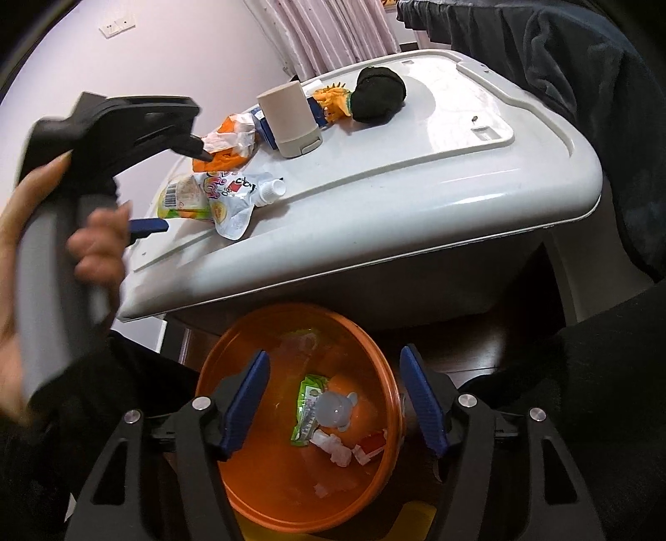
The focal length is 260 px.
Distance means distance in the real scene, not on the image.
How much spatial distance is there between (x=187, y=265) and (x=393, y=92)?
10.76 inches

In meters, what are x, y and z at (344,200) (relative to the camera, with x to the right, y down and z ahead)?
(0.006, -0.065, 0.180)

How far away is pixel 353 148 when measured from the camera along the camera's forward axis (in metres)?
0.211

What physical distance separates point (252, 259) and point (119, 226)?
12.2 cm

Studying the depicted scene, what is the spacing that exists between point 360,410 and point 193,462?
38.9 cm

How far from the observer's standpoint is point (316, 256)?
6.64 inches

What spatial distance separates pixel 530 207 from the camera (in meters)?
0.121

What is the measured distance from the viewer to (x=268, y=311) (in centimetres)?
26.6

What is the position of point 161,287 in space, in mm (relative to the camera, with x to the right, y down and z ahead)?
(-186, -1, 228)

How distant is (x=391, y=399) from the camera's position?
0.182 meters

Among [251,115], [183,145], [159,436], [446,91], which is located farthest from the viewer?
[251,115]

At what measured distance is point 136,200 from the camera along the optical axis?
1.872 ft

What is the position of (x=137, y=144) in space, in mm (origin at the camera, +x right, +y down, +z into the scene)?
(-137, -100, 116)

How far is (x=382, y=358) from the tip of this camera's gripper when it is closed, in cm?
8.8

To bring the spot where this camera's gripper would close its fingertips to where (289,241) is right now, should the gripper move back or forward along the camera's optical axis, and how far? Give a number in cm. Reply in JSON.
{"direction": "forward", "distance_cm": 4.8}

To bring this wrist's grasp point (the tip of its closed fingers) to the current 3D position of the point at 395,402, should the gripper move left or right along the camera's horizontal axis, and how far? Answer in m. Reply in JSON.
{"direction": "right", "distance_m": 0.045}

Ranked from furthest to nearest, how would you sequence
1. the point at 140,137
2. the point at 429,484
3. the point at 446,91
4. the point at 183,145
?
the point at 429,484, the point at 446,91, the point at 183,145, the point at 140,137

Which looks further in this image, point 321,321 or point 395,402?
point 321,321

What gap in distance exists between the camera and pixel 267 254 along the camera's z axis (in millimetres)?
181

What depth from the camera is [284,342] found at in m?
0.333

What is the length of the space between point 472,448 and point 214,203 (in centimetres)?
23.7

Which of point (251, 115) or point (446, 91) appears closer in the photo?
point (446, 91)

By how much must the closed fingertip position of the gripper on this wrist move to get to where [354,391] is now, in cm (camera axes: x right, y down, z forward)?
(3.0, 13.9, 28.3)

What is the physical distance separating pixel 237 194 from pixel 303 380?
33.1 cm

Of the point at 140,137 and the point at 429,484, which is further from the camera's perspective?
the point at 429,484

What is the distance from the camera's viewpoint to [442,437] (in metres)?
0.063
